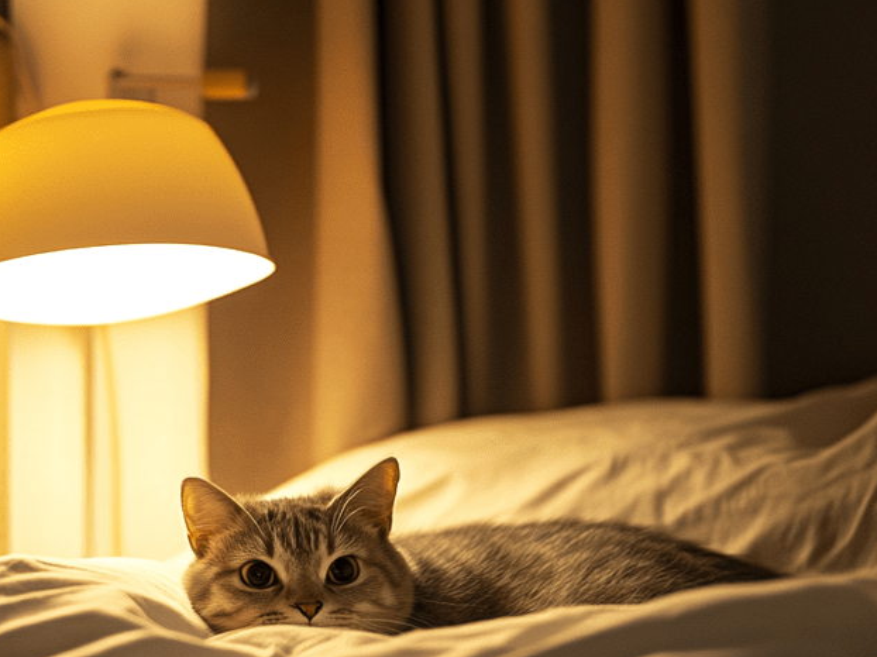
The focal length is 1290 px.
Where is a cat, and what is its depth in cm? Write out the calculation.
Pixel: (418, 564)
Edges: (193, 551), (777, 577)
Size in the image = sqrt((777 - 193)**2 + (577 - 551)**2) = 585 px
Actual size ~ 33.6 cm
Distance from the camera = focal length * actual size / size in the image = 1290 * 33.6 / 585 = 74.1 cm
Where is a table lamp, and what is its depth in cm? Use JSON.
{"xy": [100, 217], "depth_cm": 80.9}
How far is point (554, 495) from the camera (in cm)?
89.8
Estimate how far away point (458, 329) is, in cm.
116.4
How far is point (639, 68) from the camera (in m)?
1.07
